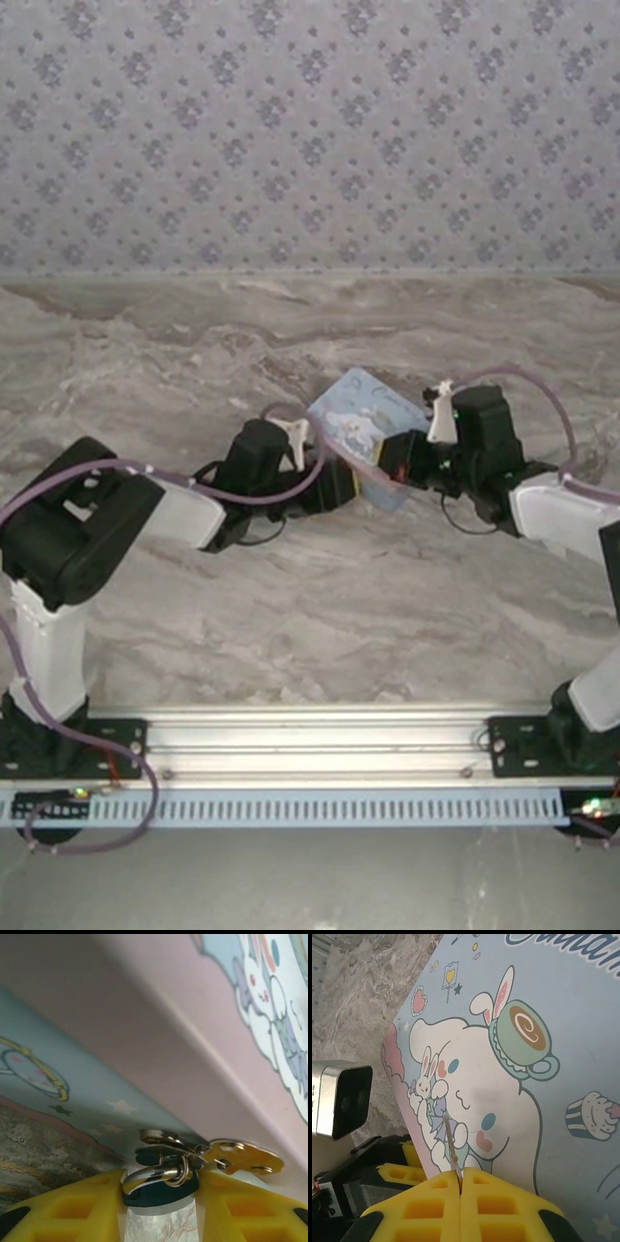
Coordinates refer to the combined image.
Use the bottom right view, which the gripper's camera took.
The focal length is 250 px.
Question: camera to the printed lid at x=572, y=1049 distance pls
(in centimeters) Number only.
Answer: 8.5

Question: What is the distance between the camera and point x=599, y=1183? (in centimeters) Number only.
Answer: 7.3

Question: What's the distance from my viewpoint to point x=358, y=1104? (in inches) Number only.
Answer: 6.3

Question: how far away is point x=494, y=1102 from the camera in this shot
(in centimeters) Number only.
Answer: 10.4

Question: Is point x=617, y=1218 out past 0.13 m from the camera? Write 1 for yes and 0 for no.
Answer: 0

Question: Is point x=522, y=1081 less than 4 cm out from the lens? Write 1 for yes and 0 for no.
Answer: 0

